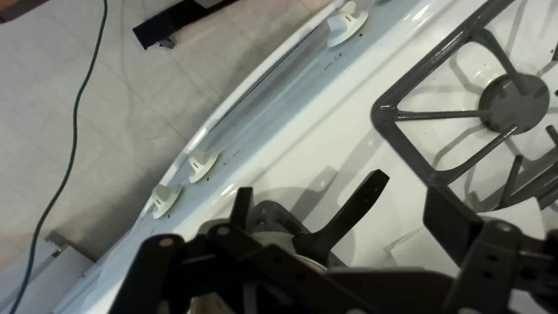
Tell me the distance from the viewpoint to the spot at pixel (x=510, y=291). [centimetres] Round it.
8 centimetres
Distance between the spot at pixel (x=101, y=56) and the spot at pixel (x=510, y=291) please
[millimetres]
1412 millimetres
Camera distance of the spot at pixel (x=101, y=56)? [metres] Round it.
1.21 metres
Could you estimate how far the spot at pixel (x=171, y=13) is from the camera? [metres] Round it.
1.04 metres
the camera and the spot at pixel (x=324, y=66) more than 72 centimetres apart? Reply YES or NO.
NO
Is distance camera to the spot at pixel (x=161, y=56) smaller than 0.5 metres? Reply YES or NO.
NO
